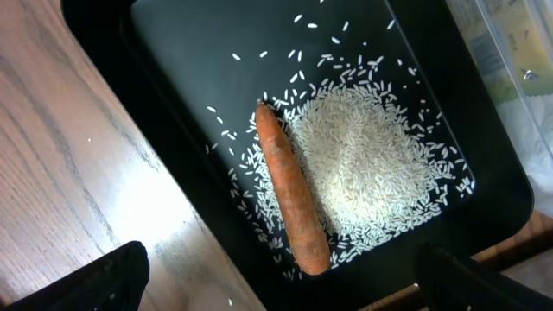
Q: Is the black tray seen at (133, 39) beyond where the jaws end up after a 0.3 m advance along their pointing direction?
A: No.
Q: Determine if the black tray seen at (133, 39) is positioned left of the end effector.
A: Yes.
